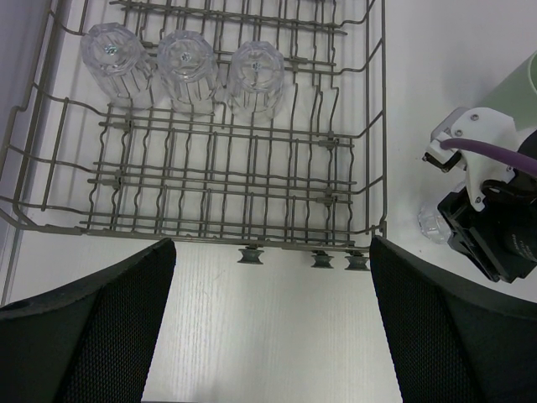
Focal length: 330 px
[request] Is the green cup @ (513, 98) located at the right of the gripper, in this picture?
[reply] Yes.
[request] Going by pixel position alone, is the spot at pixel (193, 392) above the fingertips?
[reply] No.
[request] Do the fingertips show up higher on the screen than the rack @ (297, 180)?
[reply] No.
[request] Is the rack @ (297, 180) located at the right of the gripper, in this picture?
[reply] Yes.
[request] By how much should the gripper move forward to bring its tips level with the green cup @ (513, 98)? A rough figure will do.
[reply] 28cm.
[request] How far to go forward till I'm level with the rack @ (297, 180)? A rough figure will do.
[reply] 24cm.
